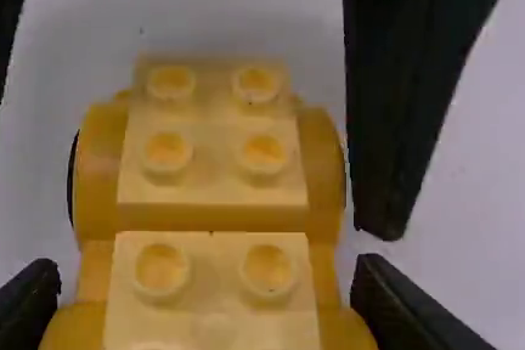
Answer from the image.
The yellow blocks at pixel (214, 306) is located 2.6 cm from the end effector's fingertips.
